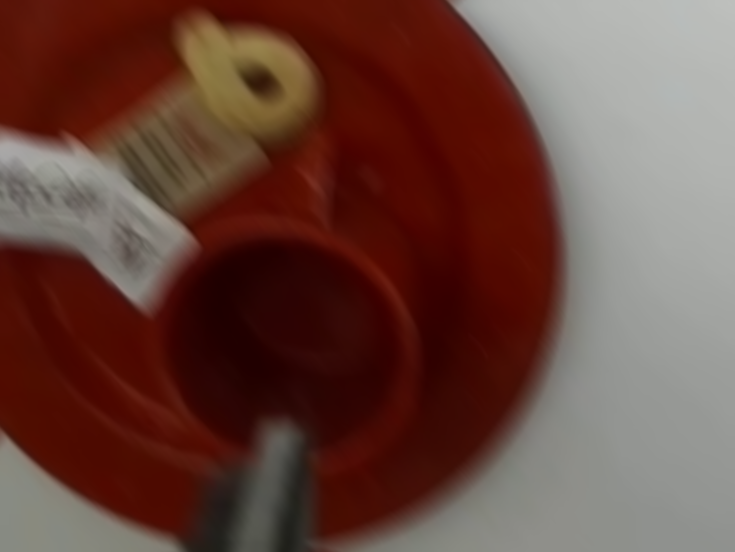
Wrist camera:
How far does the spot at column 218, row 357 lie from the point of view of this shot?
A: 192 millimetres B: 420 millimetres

B: 420 millimetres

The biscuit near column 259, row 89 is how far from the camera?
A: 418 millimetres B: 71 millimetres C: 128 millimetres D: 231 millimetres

A: 418 millimetres

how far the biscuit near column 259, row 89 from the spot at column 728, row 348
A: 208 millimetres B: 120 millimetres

A: 208 millimetres

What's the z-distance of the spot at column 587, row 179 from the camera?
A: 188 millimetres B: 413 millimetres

B: 413 millimetres

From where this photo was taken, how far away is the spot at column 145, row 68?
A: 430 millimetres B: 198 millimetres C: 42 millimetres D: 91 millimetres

A: 430 millimetres

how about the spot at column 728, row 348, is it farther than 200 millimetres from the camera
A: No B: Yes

B: Yes

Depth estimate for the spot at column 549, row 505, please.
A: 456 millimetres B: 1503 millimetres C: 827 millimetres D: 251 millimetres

A: 456 millimetres

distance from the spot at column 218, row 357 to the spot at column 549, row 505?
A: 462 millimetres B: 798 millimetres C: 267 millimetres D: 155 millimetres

D: 155 millimetres

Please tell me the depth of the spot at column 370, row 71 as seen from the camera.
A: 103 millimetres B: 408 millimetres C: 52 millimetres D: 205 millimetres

B: 408 millimetres

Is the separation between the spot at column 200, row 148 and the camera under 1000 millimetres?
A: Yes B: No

A: Yes

